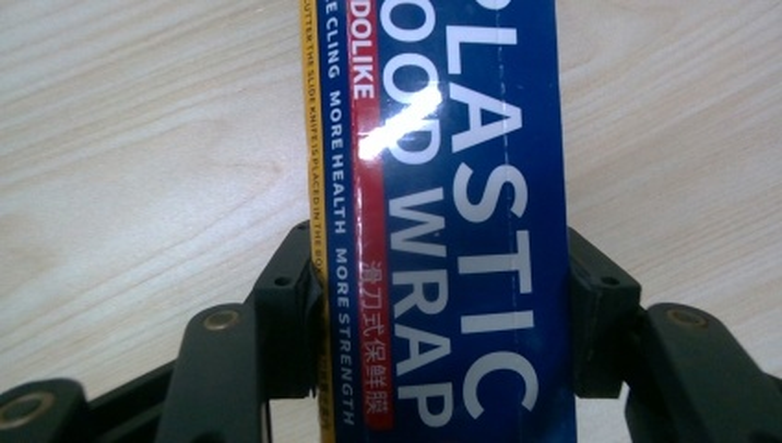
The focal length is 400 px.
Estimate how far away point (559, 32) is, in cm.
13.4
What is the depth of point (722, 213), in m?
0.138
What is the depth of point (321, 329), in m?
0.075
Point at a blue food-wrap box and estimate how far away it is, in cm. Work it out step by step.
Pixel: (432, 83)
Edge pixels: (312, 226), (565, 214)
Apparent size = sqrt((565 - 312)^2 + (226 - 214)^2) = 253 px
Physical size ≈ 4.9 cm
Depth = focal length * physical size / apparent size = 400 * 4.9 / 253 = 7.7 cm
